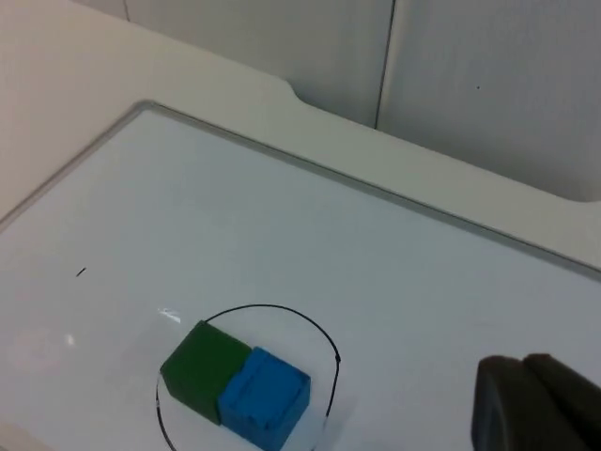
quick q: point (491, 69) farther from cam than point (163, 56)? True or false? False
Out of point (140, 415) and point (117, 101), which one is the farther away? Point (117, 101)
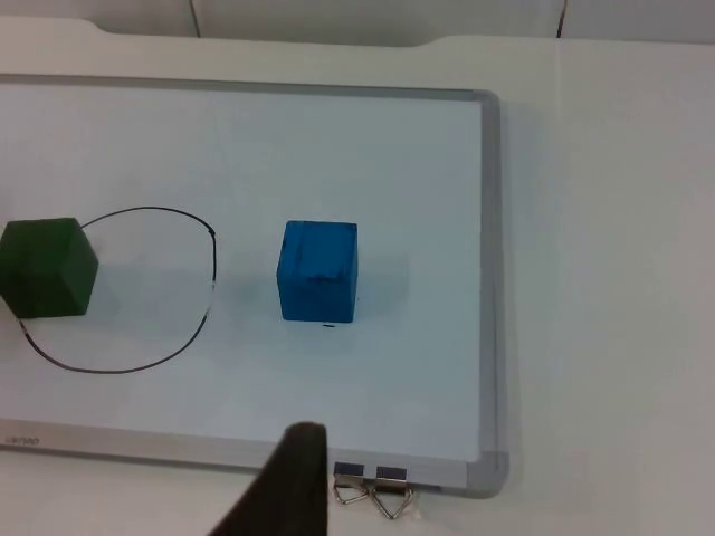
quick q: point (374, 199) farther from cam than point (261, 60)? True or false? False
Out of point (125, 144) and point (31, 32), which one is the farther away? Point (31, 32)
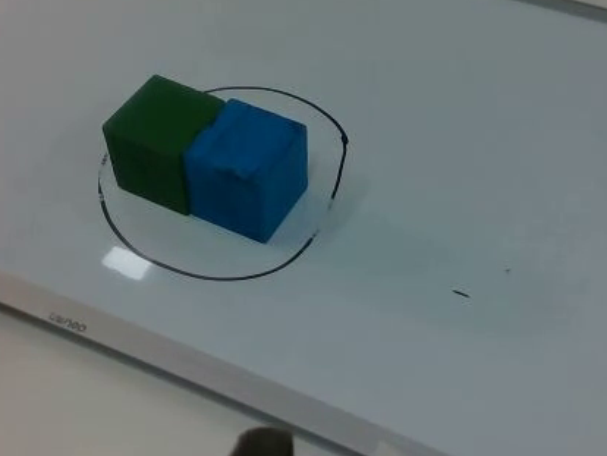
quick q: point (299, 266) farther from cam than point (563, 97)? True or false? False
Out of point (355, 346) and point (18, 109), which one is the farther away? Point (18, 109)
